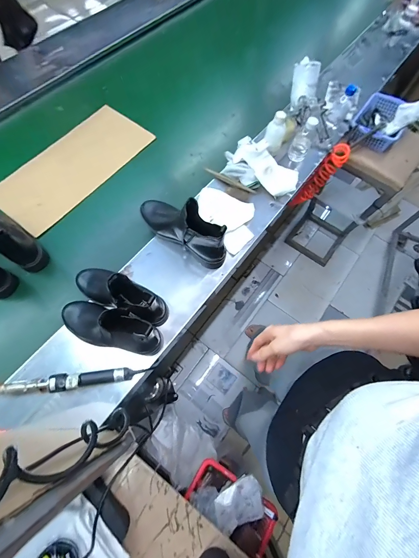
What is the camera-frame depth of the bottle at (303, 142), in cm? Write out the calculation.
Edges: (314, 116), (292, 162)
Actual span across the line of sight ~ 16.1 cm
Span in the image = sqrt((314 - 292)**2 + (162 - 116)**2) = 51 px
Focal length ~ 260 px
Depth = focal length * actual span / span in the image = 260 * 16.1 / 51 = 82.1 cm
